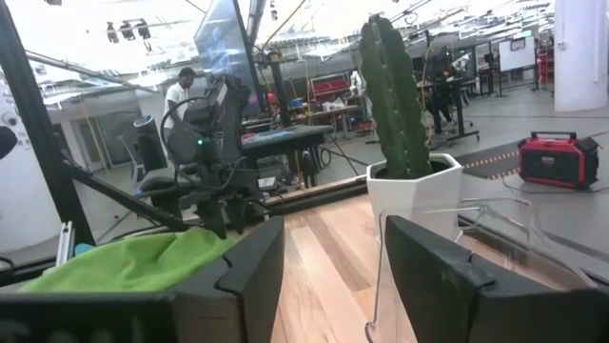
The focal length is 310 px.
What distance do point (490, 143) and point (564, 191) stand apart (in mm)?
1638

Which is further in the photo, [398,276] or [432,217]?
[432,217]

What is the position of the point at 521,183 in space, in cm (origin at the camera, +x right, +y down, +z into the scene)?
(203.1, 9.4, 288.2)

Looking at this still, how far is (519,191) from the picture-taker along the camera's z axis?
2733mm

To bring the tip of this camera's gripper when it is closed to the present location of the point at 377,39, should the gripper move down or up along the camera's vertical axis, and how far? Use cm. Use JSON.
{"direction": "up", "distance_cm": 19.7}

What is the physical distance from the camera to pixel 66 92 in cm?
378.8

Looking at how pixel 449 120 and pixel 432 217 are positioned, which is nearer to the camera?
pixel 432 217

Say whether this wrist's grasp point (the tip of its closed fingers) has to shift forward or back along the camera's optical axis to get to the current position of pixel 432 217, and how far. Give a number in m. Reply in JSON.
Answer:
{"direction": "forward", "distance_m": 0.311}

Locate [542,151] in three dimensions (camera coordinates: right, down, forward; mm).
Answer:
(2080, -187, 2686)

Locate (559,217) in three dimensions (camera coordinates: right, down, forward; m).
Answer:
(1.842, 0.322, 2.226)

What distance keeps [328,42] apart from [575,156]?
330.9 cm

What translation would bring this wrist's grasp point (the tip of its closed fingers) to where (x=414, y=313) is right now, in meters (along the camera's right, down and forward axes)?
(0.020, 0.020, -0.024)

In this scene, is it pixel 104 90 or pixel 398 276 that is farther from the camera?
pixel 104 90

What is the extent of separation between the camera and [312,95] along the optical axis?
462.1 centimetres

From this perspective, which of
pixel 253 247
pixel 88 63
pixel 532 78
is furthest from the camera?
pixel 532 78

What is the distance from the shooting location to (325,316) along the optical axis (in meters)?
0.380

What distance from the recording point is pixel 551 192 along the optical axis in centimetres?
261.8

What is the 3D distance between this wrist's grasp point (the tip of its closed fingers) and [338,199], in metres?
0.679

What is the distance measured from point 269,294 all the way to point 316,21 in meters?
4.923

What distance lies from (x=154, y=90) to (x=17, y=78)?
3.887 meters

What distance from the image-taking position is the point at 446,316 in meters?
0.069

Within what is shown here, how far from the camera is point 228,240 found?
593 mm

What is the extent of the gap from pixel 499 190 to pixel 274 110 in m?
2.211

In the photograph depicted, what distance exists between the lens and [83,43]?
3.773 metres

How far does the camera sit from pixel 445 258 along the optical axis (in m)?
0.072

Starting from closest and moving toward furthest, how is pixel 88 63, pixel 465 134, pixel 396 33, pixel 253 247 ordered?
pixel 253 247 < pixel 396 33 < pixel 88 63 < pixel 465 134

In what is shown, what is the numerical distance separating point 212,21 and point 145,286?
111.2cm
